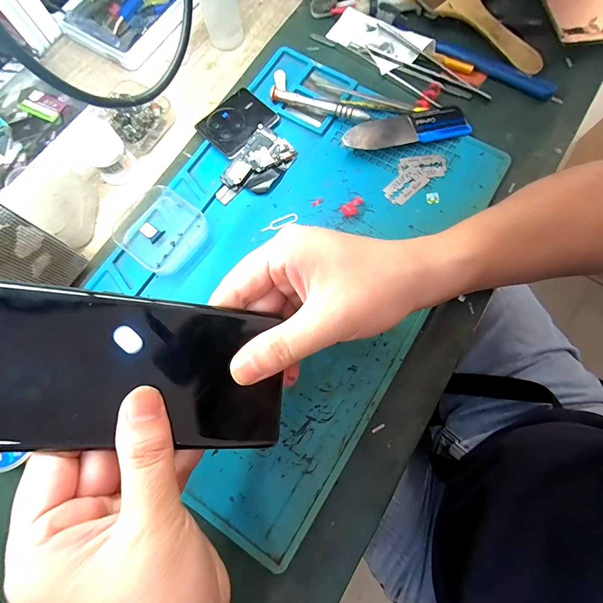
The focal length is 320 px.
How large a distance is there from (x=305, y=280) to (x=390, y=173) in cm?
17.5

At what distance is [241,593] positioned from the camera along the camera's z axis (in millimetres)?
211

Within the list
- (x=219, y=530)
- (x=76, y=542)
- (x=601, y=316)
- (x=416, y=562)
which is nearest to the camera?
(x=76, y=542)

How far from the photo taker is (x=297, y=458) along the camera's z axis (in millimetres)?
231

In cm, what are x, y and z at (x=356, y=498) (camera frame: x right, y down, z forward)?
(3.9, 14.0, 22.6)

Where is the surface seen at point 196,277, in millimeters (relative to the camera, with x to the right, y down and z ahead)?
(-87, -20, 266)

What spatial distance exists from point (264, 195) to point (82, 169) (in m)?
0.159

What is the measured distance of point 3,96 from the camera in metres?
0.317

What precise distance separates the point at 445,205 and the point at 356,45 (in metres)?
0.193

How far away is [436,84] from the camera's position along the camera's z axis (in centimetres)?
30.3

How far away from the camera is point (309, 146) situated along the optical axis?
29.4 cm

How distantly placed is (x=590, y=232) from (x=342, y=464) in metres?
0.231

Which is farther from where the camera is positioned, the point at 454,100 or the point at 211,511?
the point at 454,100

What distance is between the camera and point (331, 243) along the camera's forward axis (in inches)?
6.71

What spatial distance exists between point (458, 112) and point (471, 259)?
0.202 m

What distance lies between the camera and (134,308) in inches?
6.49

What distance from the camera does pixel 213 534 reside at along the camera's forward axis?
219mm

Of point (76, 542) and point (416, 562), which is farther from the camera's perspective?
point (416, 562)

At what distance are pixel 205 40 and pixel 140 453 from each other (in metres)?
0.391

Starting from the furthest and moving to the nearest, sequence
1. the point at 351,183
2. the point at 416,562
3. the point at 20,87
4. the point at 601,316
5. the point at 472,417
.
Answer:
1. the point at 601,316
2. the point at 472,417
3. the point at 416,562
4. the point at 20,87
5. the point at 351,183

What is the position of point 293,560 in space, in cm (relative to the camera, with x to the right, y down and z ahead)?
(-0.6, 17.5, 21.6)

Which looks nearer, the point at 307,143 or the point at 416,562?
the point at 307,143

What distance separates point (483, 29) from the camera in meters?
0.308
